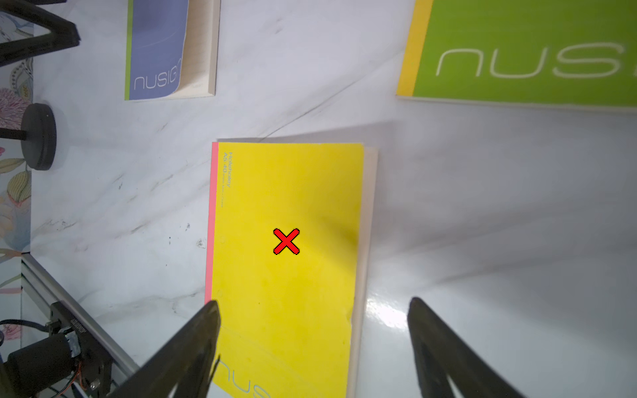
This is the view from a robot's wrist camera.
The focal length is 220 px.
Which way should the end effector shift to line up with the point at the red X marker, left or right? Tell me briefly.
Pretty sure it's left.
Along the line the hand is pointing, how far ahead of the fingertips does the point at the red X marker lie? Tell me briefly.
70 mm more.
